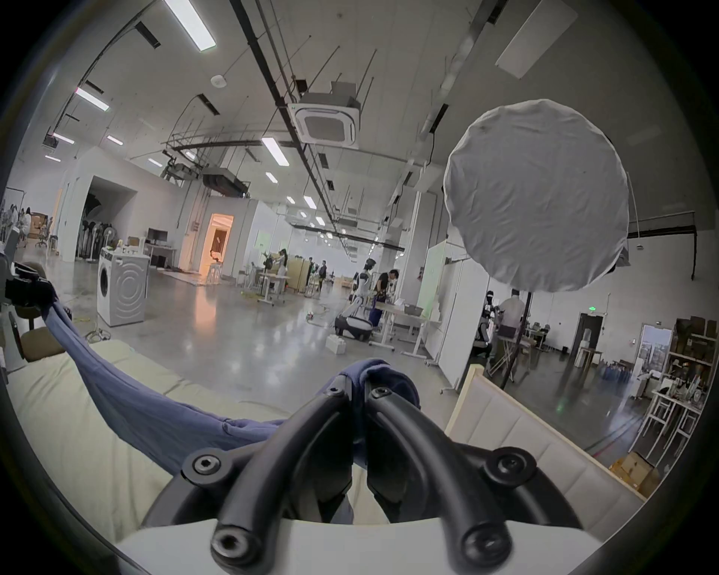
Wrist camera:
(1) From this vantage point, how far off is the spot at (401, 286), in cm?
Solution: approximately 564.9 cm
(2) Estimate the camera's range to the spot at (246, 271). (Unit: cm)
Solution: approximately 635.2 cm
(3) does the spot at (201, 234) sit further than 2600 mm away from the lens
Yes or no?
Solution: yes
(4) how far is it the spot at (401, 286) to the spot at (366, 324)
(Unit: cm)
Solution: approximately 212.0 cm
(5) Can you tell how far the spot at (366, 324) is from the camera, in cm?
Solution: approximately 392.1 cm
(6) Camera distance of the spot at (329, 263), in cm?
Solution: approximately 710.7 cm
